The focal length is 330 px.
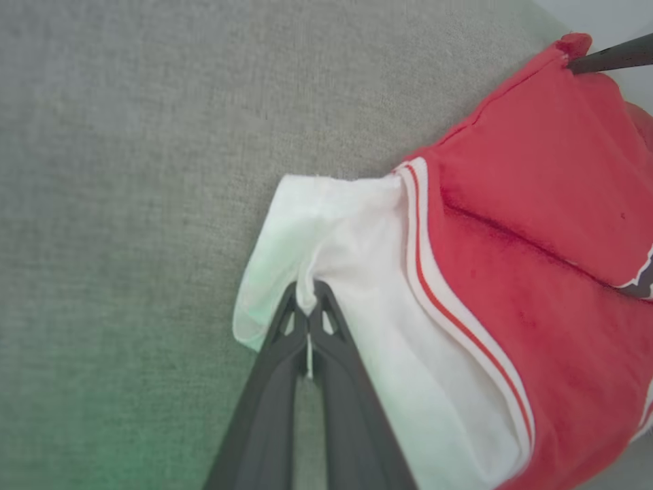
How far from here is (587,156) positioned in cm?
19.6

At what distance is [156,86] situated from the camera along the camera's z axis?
112mm

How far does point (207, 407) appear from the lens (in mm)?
103

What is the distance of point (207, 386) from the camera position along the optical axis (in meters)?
0.104

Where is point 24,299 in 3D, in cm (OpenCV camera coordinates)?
(-8.5, 1.6, 8.8)

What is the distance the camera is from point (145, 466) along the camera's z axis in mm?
94

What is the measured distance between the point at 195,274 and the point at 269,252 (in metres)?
0.025

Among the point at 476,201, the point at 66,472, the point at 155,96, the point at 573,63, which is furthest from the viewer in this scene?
the point at 573,63

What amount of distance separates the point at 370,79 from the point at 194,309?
123mm

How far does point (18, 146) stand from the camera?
0.092 metres

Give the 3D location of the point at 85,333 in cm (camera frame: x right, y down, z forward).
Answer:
(-7.0, 2.6, 9.3)

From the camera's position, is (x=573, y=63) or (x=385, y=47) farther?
(x=573, y=63)

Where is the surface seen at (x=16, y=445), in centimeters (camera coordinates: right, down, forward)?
(-8.4, 5.5, 8.4)

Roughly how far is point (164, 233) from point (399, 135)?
0.106m

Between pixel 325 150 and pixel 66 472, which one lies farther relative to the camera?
pixel 325 150

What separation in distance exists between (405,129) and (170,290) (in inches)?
4.65

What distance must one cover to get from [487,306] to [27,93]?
0.596ft

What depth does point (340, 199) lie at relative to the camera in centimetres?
11.5

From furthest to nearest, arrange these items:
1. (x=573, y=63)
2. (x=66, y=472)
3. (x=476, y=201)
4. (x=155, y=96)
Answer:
(x=573, y=63) → (x=476, y=201) → (x=155, y=96) → (x=66, y=472)

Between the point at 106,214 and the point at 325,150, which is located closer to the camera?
the point at 106,214

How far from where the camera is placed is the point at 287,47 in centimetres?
13.7

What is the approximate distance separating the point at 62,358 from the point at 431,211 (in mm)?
132

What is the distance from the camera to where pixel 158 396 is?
9.8cm
